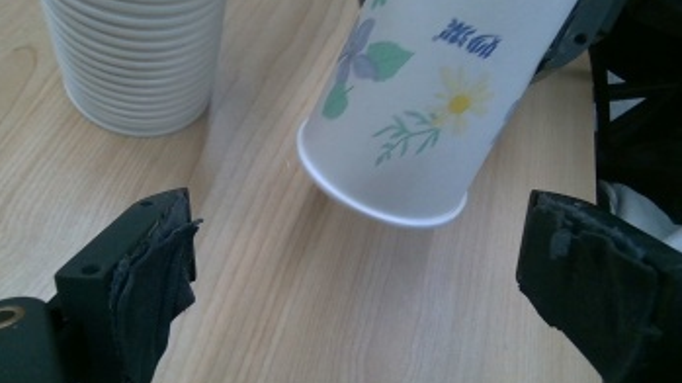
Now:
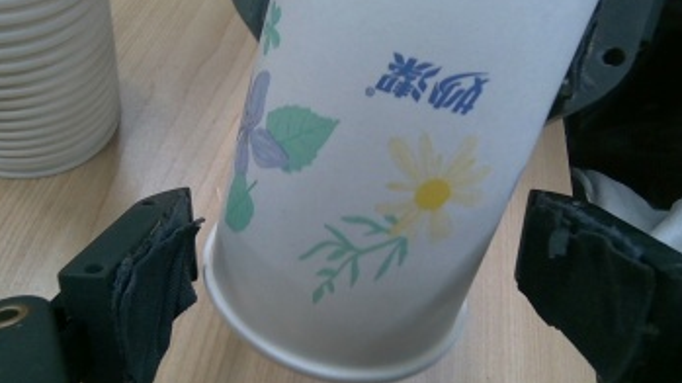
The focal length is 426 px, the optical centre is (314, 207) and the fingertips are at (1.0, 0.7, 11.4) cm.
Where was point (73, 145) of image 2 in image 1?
[178, 113]
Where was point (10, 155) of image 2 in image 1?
[130, 115]
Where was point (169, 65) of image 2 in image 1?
[251, 54]
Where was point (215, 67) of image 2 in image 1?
[289, 58]
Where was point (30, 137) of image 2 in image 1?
[151, 102]
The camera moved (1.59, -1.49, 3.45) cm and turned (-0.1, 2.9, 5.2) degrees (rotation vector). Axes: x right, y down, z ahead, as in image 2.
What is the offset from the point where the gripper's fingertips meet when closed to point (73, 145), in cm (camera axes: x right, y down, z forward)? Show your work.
Same point in image 1: (178, 113)
Lens distortion: small
With the camera's turn undone = (178, 113) rotated by (0.1, -2.9, -5.2) degrees = (146, 124)
Shift in x = 146 − 73 = 73 px
Pixels from centre = 146 − 314 = -168 px
Depth = (focal length × move right − pixels from centre × move ahead) / shift = (426 × 1.59 − (-168) × 3.45) / 73 = (677.34 − (-579.6)) / 73 = 1256.94 / 73 = 17.2 cm
Right of the camera = (x − centre x) × depth / focal length = (73 − 314) × 17.2 / 426 = -9.7 cm
Down from the camera = (y − centre y) × depth / focal length = (145 − 207) × 17.2 / 426 = -2.5 cm
Offset = (right, down, depth) − fingertips = (-9.7, -2.5, 17.2) − (1.0, 0.7, 11.4) = (-10.7, -3.2, 5.8) cm
If I closed now, would that point be between the fingertips? no
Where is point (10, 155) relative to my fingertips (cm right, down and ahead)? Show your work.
Same point in image 1: (130, 115)
Lens distortion: small
With the camera's turn undone = (130, 115) rotated by (0.1, -2.9, -5.2) degrees = (96, 130)
Shift in x = 96 − 10 = 86 px
Pixels from centre = 96 − 314 = -218 px
Depth = (focal length × move right − pixels from centre × move ahead) / shift = (426 × 1.59 − (-218) × 3.45) / 86 = (677.34 − (-752.1)) / 86 = 1429.44 / 86 = 16.6 cm
Right of the camera ≈ -12.0 cm
Down from the camera ≈ -2.1 cm
Offset = (right, down, depth) − fingertips = (-12.0, -2.1, 16.6) − (1.0, 0.7, 11.4) = (-13.0, -2.8, 5.2) cm
If I closed now, would that point be between the fingertips? no
